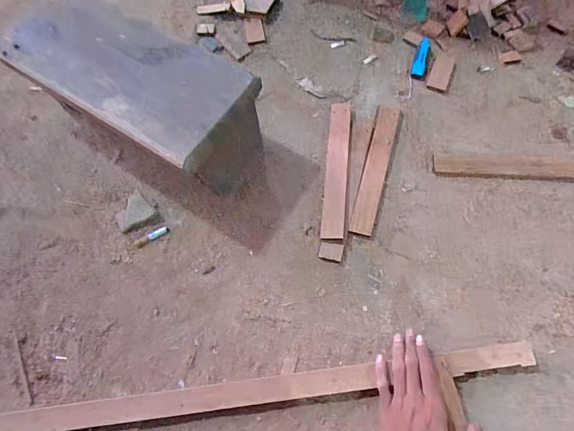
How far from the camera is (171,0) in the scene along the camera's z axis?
31.74 inches

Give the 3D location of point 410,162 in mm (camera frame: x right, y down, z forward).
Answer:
(208, -89, 639)

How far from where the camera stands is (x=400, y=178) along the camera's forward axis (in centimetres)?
62.8

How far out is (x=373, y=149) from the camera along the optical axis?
64.1 cm

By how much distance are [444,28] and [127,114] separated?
24.02 inches

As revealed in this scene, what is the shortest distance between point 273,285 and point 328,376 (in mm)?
146

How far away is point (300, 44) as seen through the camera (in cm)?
74.6

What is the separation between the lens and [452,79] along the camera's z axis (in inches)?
27.41

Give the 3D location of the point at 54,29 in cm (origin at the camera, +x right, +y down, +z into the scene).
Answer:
(-35.0, -28.1, 57.7)

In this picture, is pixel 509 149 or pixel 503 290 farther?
pixel 509 149

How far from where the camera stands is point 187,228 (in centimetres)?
62.3

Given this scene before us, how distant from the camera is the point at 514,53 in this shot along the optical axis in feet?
2.329

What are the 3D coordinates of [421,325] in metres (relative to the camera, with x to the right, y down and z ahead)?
(0.191, 0.156, 0.547)

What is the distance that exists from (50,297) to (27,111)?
361 millimetres

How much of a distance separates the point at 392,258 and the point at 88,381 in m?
0.458

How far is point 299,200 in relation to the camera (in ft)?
2.022

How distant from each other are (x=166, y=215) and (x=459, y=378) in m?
0.486

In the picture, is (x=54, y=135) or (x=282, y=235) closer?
(x=282, y=235)

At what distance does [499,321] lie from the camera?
54.7 cm

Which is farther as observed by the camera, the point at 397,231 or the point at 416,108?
the point at 416,108

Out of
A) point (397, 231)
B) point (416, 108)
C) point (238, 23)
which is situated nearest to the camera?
point (397, 231)

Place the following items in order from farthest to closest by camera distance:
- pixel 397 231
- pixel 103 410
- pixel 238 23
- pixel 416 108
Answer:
pixel 238 23 → pixel 416 108 → pixel 397 231 → pixel 103 410

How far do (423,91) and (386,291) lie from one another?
1.237 ft
